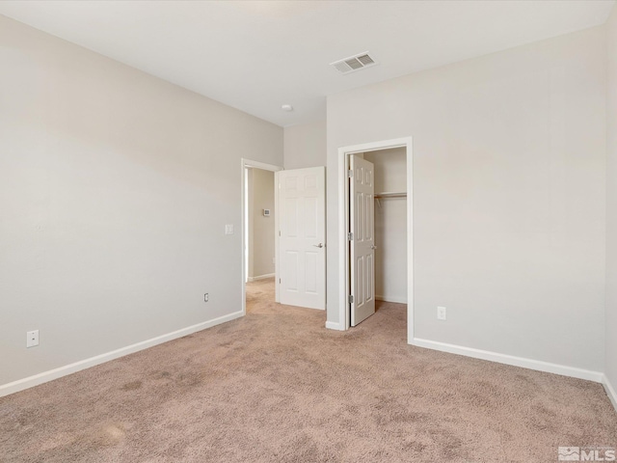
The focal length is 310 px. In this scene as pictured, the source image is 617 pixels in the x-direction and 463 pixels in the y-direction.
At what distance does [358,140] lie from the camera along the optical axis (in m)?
3.51

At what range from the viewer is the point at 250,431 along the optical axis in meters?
1.85

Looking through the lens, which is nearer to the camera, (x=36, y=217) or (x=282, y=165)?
(x=36, y=217)

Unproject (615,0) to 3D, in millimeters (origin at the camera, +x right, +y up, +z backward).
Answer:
(2109, 1586, -2129)

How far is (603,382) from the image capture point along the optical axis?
2336mm

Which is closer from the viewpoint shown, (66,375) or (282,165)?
(66,375)

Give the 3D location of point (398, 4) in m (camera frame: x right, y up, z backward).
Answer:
(0.63, 1.60, -2.18)

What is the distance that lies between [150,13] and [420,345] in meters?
3.70

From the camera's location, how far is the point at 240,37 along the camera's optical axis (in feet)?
8.39

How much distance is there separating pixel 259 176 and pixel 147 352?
4821mm

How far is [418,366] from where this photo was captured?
107 inches

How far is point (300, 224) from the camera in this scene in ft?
15.5

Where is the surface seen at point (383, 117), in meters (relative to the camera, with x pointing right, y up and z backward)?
(0.81, 1.23, -3.35)

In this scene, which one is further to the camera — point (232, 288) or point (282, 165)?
point (282, 165)

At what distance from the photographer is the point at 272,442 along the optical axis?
1.76 m

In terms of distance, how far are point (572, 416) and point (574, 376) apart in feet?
2.22

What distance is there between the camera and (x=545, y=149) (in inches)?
101

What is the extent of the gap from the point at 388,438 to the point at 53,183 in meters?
3.08

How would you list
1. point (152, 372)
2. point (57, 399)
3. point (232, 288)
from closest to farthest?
point (57, 399) < point (152, 372) < point (232, 288)

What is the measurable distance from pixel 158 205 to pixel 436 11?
303cm

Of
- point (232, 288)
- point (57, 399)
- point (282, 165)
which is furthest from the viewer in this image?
point (282, 165)

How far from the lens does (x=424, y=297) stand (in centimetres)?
315

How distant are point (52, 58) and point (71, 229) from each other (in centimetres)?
140
